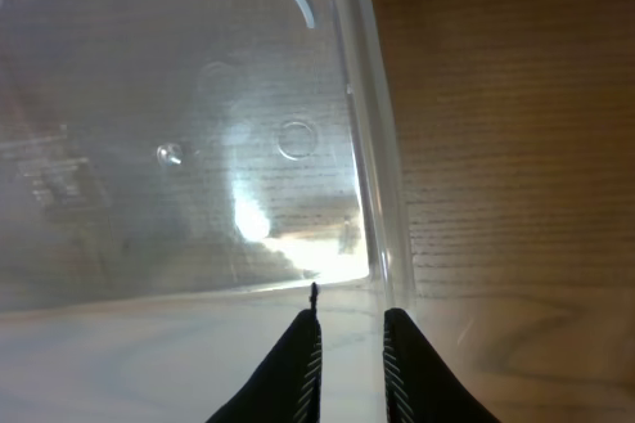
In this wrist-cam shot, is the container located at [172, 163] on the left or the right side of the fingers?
left
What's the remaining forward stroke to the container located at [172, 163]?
around 113 millimetres
